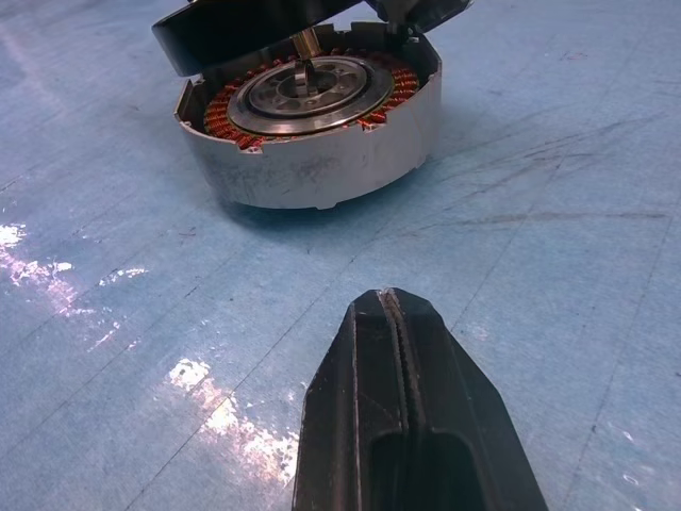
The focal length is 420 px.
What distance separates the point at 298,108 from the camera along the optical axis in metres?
0.142

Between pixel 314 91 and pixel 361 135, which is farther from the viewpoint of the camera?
pixel 314 91

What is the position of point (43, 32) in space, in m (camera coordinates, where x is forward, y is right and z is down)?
(0.366, -0.255, -0.196)

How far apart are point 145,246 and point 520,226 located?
0.126 m

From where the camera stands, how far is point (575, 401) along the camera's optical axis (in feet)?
0.302

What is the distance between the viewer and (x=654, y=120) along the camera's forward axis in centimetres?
15.2

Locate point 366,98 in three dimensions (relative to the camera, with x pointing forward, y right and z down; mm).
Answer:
(140, 11, -52)

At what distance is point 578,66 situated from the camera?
186 mm

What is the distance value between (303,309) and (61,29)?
0.399 m

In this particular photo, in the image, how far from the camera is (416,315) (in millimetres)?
82

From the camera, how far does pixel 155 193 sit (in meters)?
0.172

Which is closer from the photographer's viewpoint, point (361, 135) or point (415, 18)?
point (361, 135)

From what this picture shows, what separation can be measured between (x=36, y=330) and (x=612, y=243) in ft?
0.570

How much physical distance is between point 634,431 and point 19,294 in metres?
0.180

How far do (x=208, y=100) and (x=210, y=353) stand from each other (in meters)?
0.102

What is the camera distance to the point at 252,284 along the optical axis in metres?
0.130

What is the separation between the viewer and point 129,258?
14.7cm

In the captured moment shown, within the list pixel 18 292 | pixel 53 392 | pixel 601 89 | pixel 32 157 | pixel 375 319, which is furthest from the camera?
pixel 32 157

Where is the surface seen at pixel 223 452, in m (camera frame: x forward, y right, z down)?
(0.096, -0.025, 0.045)

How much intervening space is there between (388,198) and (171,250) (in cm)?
7.7

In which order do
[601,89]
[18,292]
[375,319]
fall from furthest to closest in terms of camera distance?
[601,89] > [18,292] > [375,319]

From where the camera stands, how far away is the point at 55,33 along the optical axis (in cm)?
36.0

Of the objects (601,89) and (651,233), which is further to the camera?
(601,89)
